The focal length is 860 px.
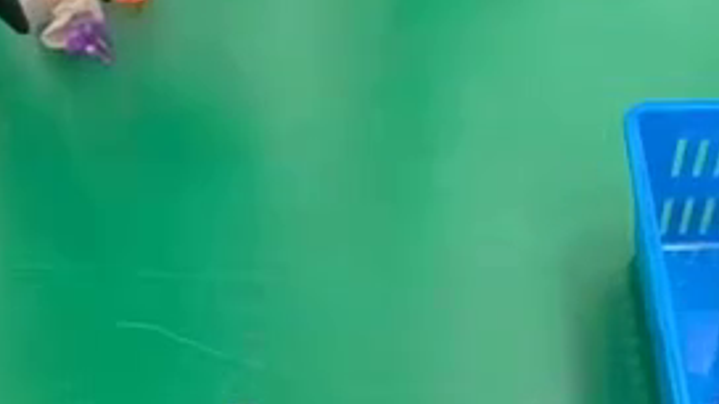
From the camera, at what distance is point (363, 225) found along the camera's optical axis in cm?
33.9

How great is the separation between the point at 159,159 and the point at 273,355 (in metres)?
0.118

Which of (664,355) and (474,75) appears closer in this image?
(664,355)

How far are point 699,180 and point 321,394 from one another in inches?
5.80

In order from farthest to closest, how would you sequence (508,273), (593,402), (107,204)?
(107,204) → (508,273) → (593,402)

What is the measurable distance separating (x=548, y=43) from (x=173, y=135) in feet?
0.575

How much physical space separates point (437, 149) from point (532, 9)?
0.104 metres

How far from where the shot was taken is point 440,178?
35.4 centimetres

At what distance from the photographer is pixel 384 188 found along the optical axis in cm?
35.2

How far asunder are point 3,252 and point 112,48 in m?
0.132

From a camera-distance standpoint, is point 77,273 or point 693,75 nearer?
point 77,273

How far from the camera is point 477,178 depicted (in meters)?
0.353

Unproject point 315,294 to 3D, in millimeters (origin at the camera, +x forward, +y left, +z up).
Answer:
(318, 16, -35)

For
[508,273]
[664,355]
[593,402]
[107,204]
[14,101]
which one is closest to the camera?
[664,355]

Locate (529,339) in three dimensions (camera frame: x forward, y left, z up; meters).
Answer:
(0.297, -0.058, -0.048)

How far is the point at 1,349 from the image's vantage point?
310mm

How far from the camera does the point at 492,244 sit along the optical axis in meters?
0.328

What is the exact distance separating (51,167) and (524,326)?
0.216 metres

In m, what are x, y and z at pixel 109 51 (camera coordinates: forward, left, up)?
(0.428, 0.123, 0.073)

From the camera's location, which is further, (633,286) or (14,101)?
(14,101)

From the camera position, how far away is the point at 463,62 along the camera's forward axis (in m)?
0.403

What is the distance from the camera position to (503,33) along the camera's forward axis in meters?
0.415

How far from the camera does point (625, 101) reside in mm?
377
